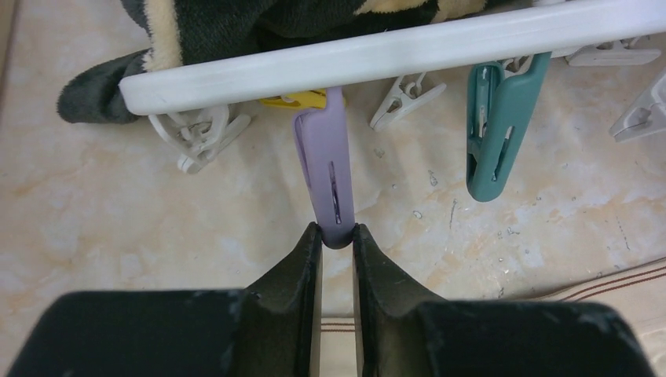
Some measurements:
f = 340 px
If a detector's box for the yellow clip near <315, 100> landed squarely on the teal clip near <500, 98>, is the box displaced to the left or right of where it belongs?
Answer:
right
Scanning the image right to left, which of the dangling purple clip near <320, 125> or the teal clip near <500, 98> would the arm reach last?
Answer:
the dangling purple clip
